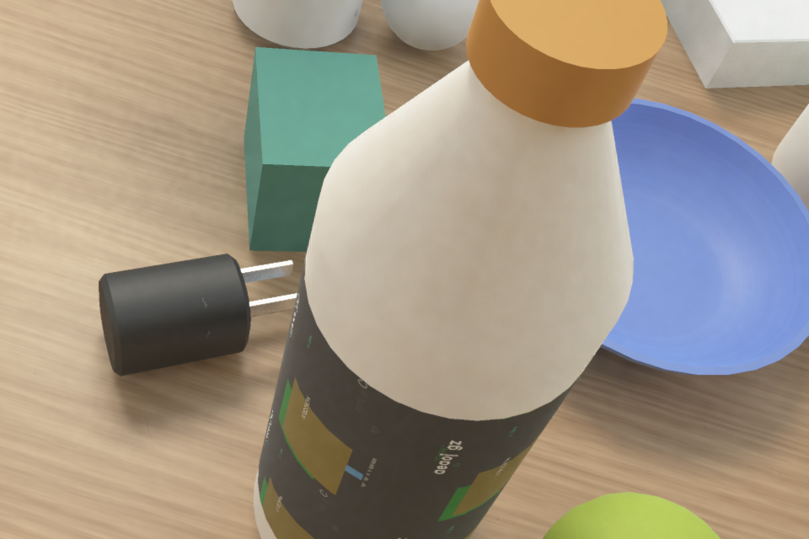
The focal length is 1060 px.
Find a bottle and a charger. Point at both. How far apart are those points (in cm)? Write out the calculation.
Bottle: at (458, 279), depth ≈ 18.9 cm
Charger: at (183, 311), depth ≈ 31.5 cm
Gap across the image ≈ 7.6 cm
Depth gap = 31.5 - 18.9 = 12.6 cm
Distance = √(gap across the image² + depth gap²) = √(7.6² + 12.6²) = 14.7 cm
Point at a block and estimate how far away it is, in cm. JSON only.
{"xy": [301, 136], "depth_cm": 34.4}
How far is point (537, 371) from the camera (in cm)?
20.0
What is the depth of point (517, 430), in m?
0.223
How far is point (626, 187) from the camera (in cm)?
42.0
